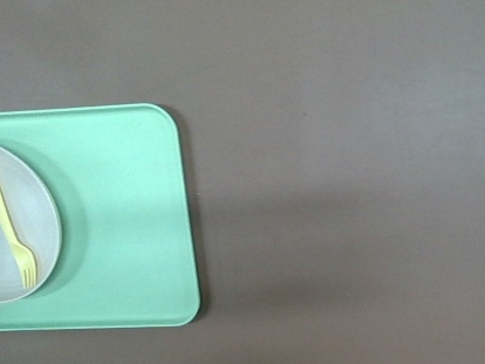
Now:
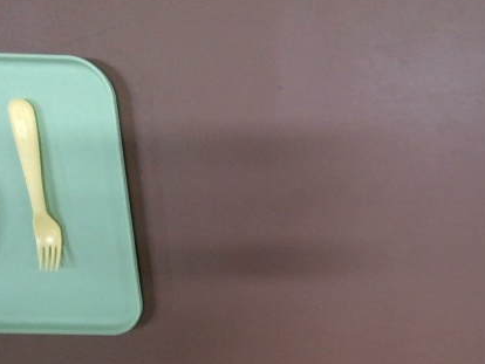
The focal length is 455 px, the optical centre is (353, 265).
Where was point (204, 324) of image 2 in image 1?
[251, 317]
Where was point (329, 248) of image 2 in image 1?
[353, 245]
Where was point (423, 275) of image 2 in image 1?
[434, 264]
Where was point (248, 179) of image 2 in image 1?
[283, 191]
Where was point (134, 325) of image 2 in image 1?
[192, 319]
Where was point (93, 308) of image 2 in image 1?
[160, 307]
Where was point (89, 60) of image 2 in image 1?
[158, 106]
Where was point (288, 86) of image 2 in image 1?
[312, 113]
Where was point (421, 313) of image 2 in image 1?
[435, 297]
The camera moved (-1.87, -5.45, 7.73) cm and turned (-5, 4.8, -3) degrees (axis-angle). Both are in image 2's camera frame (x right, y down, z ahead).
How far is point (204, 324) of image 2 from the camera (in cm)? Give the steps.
Same point in image 1: (251, 317)
Lens distortion: small
Corrected for the turn = (251, 317) rotated by (5, -4.8, 3) degrees = (209, 271)
Shift in y = 271 - 324 = -53 px
Pixels from centre = 271 - 265 = 6 px
Depth = (focal length * move down - pixels from centre * move ahead) / shift = (455 * (-5.45) - 6 * 7.73) / (-53) = (-2479.75 - 46.38) / (-53) = -2526.13 / (-53) = 47.7 cm
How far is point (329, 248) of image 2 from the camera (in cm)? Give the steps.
Same point in image 1: (353, 245)
Lens distortion: small
Corrected for the turn = (353, 245) rotated by (5, -4.8, 3) degrees = (317, 204)
Shift in y = 204 - 248 = -44 px
Pixels from centre = 204 - 265 = -61 px
Depth = (focal length * move down - pixels from centre * move ahead) / shift = (455 * (-5.45) - (-61) * 7.73) / (-44) = (-2479.75 - (-471.53)) / (-44) = -2008.22 / (-44) = 45.6 cm
